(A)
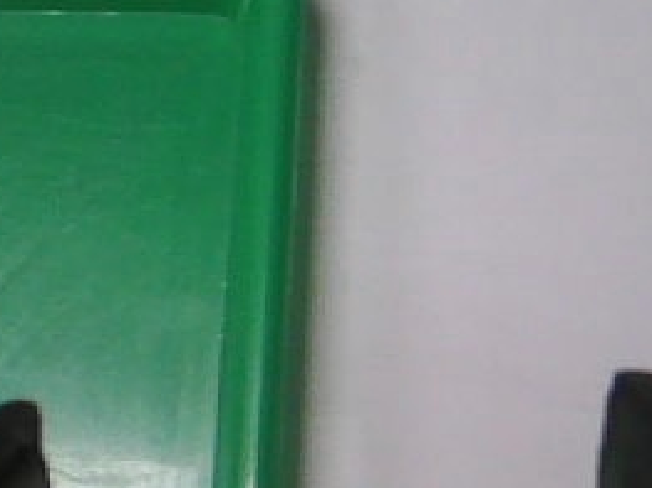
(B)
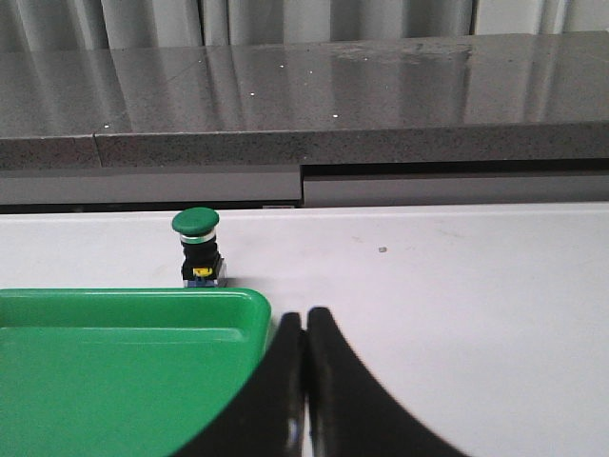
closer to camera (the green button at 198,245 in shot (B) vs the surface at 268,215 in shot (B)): the green button at 198,245 in shot (B)
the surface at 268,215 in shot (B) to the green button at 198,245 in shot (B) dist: 6.7 in
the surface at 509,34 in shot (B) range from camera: 39.3 in
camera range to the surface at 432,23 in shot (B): 40.9 in
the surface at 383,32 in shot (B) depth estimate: 40.8 in
